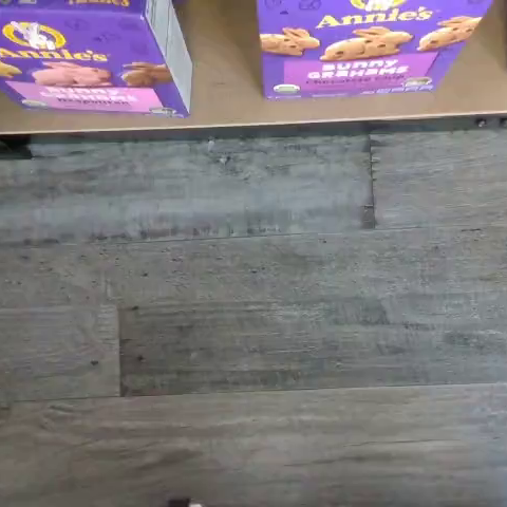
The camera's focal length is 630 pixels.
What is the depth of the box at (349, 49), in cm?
43.4
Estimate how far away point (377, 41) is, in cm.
41.6
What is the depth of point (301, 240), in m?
0.587
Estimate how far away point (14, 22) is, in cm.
34.8
